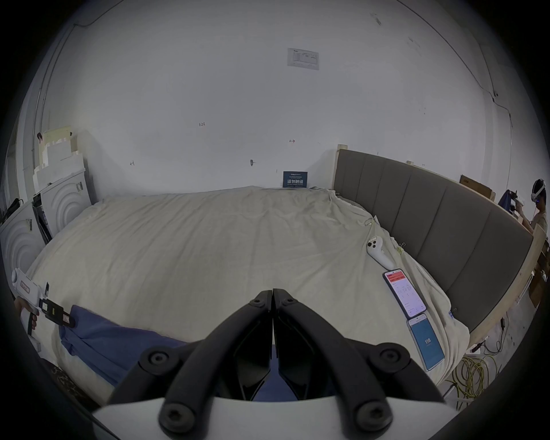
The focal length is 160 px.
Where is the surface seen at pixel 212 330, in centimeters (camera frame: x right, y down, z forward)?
(-13.0, 22.5, 26.9)

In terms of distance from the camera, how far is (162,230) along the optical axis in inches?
22.14

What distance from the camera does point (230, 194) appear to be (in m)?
0.975

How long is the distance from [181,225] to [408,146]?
6.074 feet

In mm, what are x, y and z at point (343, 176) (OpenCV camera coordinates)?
(424, -276, 932)

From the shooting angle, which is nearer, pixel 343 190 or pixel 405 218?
pixel 405 218

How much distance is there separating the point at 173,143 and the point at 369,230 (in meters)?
1.275

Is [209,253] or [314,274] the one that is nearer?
[314,274]

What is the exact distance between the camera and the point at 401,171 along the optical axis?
47.2cm

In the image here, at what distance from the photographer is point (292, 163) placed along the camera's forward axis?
1.097 m

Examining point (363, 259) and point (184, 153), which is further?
point (184, 153)

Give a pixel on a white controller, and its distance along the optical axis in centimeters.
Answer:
(377, 252), 44.4 centimeters

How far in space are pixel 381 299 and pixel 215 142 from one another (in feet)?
3.855

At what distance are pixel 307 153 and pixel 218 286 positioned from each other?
1.019m

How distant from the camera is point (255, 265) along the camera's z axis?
442 millimetres

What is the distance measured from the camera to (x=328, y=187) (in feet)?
3.964

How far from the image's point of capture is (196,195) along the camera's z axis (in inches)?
37.71

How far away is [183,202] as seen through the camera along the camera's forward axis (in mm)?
846
